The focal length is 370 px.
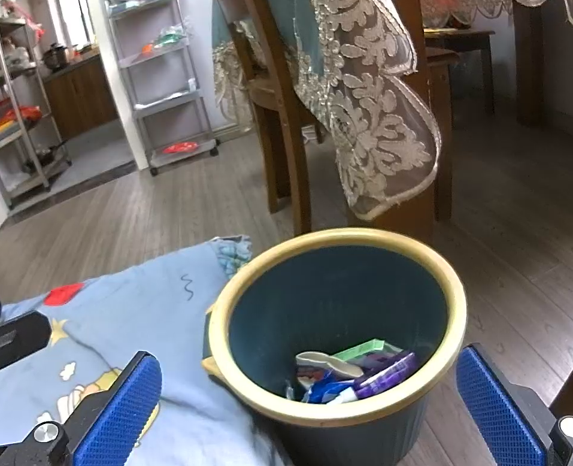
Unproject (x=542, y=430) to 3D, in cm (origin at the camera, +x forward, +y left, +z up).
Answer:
(6.2, -6.0, -4.6)

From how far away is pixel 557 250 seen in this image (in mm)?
699

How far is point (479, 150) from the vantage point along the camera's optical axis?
3.960ft

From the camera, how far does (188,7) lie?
4.720ft

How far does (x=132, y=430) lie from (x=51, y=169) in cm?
276.4

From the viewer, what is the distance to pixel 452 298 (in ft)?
1.07

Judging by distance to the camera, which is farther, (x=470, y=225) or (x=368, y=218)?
(x=470, y=225)

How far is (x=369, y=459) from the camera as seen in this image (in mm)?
366

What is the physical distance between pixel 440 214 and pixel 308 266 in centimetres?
56.9

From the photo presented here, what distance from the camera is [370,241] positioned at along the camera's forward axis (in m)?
0.45

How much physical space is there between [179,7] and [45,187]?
58.95 inches

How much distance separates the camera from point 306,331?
0.50 metres

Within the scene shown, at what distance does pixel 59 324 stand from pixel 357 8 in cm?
55.8

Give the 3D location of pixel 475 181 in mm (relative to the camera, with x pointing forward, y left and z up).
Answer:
(1027, -580, 164)

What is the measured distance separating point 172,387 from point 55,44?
3973 mm

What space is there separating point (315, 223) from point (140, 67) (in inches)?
48.58

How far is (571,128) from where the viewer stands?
1.21 m

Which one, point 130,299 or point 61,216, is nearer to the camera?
point 130,299

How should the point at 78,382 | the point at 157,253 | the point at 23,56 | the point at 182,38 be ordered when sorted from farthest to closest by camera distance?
the point at 23,56 > the point at 182,38 > the point at 157,253 > the point at 78,382

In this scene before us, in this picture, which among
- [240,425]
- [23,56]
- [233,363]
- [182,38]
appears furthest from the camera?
[23,56]

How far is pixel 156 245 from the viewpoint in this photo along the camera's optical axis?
110.5 centimetres

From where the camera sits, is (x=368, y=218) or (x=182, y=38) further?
(x=182, y=38)

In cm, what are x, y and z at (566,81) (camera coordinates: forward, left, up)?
(116.0, -119.7, 68.5)
